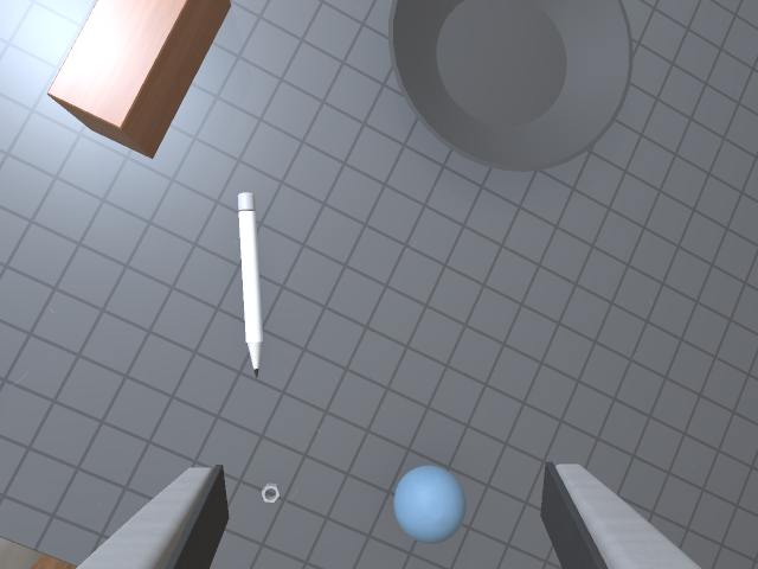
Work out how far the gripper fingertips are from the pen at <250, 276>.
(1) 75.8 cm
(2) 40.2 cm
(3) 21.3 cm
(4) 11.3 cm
3
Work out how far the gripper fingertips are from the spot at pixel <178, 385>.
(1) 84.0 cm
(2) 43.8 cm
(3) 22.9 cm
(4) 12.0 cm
3
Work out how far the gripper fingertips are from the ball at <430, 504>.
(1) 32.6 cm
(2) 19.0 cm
2
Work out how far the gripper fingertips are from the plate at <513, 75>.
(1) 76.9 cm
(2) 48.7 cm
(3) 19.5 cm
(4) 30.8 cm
4
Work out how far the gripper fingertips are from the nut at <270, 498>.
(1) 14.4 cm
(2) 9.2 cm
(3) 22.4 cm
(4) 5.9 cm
3
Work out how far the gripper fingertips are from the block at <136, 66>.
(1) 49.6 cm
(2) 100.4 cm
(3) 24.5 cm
3
